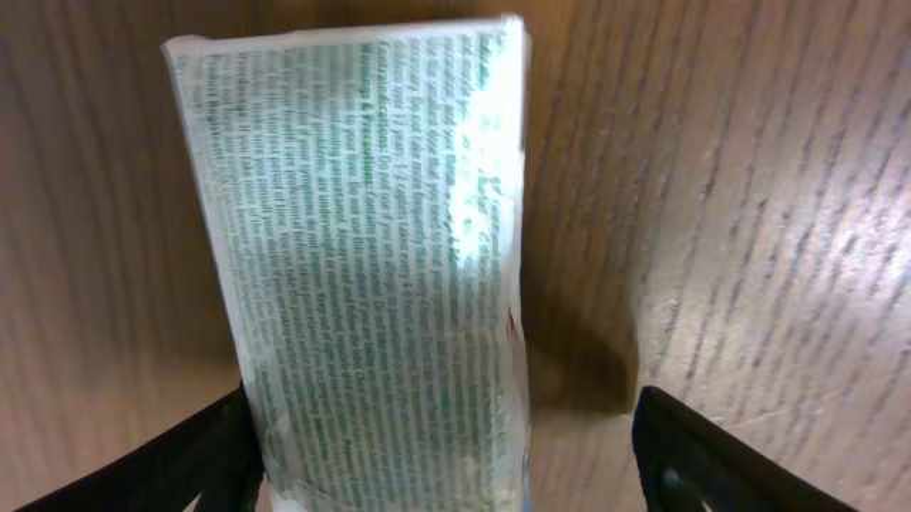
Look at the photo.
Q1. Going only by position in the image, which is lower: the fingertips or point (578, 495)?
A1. point (578, 495)

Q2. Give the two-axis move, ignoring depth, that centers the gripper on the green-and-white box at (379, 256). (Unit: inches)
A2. 0.4 inches to the left, then 1.6 inches up

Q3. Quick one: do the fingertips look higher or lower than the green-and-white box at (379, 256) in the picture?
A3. lower

